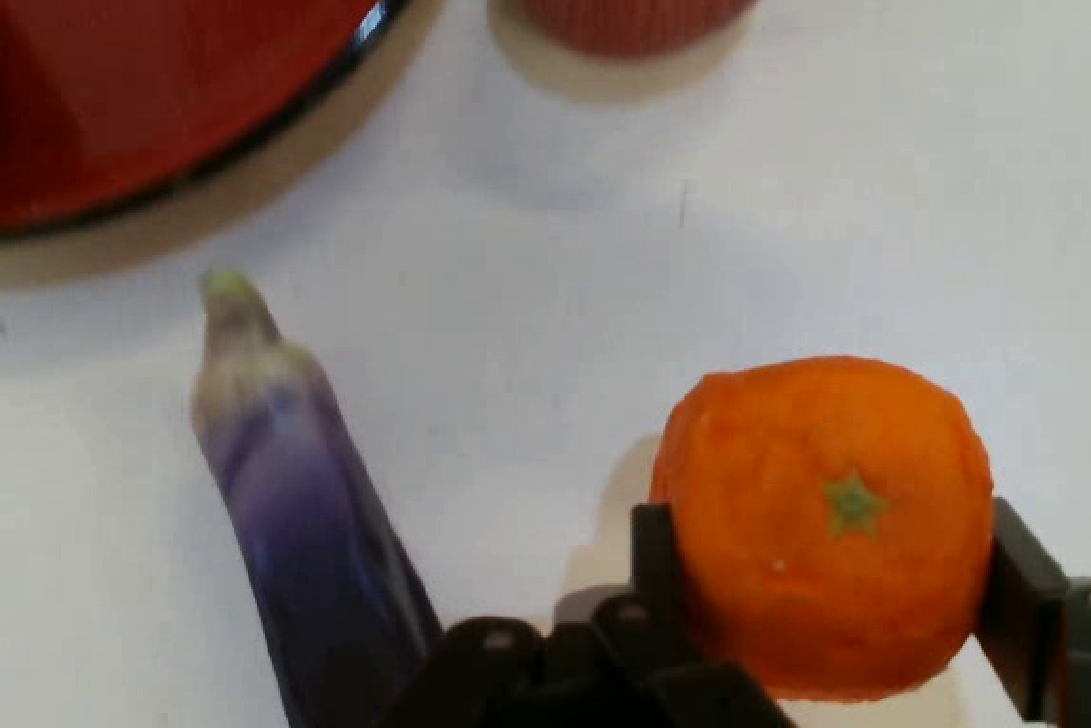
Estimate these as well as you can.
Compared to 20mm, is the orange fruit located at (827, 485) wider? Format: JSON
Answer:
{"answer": true}
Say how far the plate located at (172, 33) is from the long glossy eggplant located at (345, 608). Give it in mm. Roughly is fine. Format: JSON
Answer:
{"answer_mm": 163}
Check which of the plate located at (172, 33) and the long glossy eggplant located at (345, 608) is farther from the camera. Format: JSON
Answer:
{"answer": "plate"}
